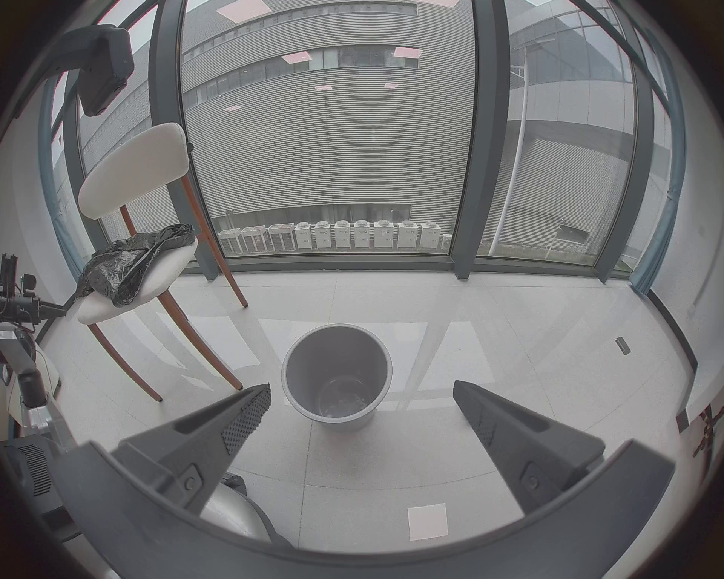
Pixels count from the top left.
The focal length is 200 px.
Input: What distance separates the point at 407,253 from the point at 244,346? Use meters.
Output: Roughly 0.917 m.
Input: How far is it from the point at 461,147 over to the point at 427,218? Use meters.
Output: Roughly 0.382 m.
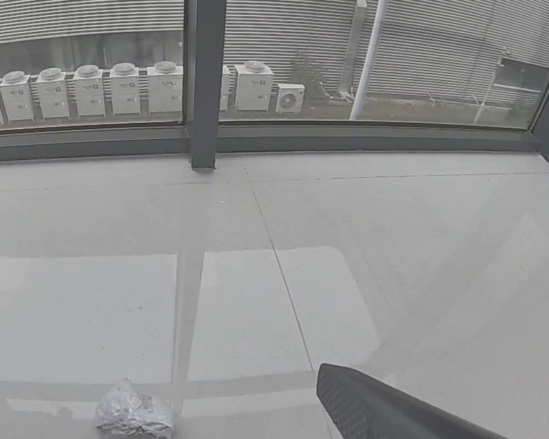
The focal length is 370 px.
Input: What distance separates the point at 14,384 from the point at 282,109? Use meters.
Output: Roughly 0.979 m.
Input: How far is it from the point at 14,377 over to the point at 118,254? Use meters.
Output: Roughly 0.319 m.
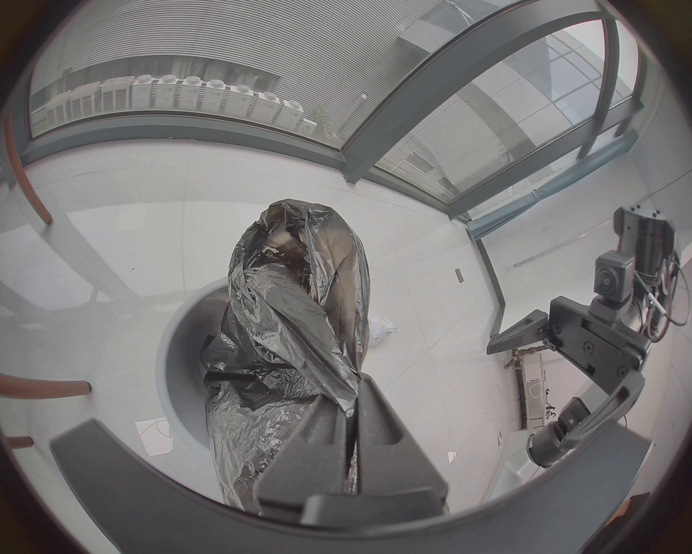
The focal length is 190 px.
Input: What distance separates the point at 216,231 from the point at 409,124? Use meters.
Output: Roughly 0.754 m.
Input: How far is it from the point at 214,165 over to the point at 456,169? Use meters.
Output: Roughly 1.499 m.
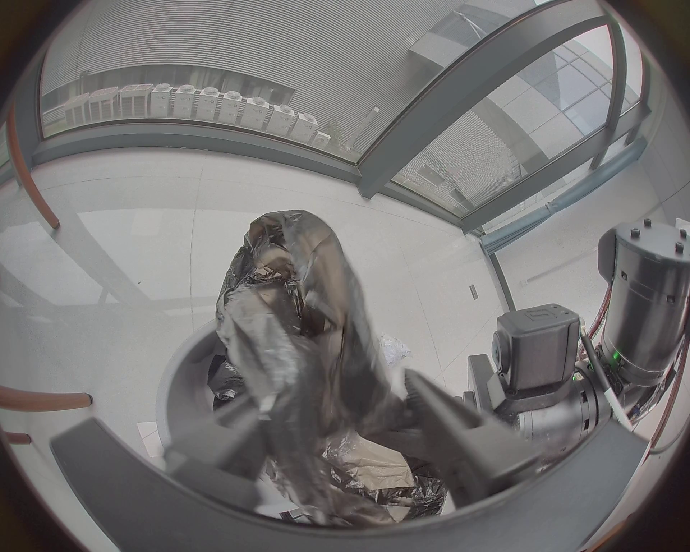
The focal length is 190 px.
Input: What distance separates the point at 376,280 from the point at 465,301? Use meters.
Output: Roughly 0.823 m.
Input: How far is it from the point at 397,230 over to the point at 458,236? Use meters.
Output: Roughly 0.996 m.
